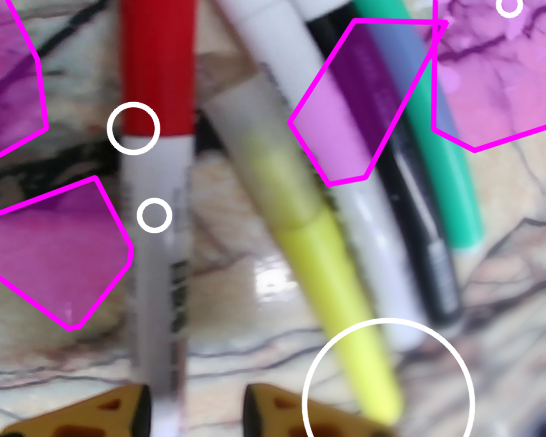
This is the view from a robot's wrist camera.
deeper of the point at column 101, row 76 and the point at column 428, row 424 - The point at column 428, row 424
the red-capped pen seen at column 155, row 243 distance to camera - 8.3 centimeters
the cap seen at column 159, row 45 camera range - 7.2 centimeters
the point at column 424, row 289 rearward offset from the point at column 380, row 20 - 2.7 centimeters
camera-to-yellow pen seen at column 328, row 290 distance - 10.4 centimeters
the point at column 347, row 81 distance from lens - 8.8 centimeters
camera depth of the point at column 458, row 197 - 10.8 centimeters
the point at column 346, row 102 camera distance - 9.0 centimeters
